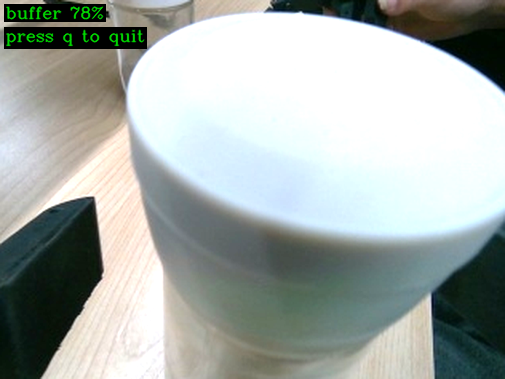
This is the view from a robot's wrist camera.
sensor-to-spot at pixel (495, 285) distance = 7.9 cm
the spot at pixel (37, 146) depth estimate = 22.0 cm
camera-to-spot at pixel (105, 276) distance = 16.1 cm
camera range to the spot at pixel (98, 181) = 20.4 cm
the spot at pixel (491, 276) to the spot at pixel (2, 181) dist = 23.4 cm
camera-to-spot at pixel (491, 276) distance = 8.0 cm
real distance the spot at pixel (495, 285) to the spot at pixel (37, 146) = 24.7 cm
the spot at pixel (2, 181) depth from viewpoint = 19.5 cm
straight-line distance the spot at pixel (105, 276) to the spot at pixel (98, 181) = 6.7 cm
